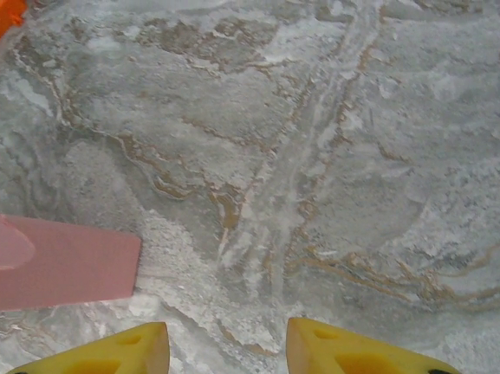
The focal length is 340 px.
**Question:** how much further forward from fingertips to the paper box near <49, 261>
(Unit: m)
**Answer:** Estimated 0.068 m.

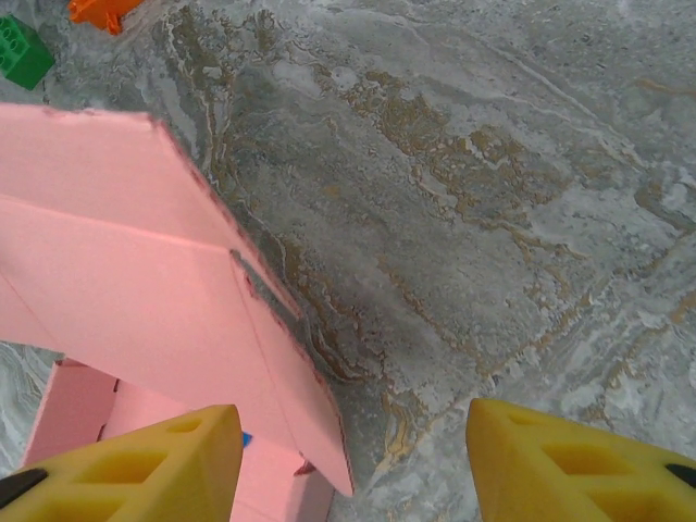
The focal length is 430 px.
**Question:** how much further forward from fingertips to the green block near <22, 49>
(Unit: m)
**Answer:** Estimated 0.287 m.

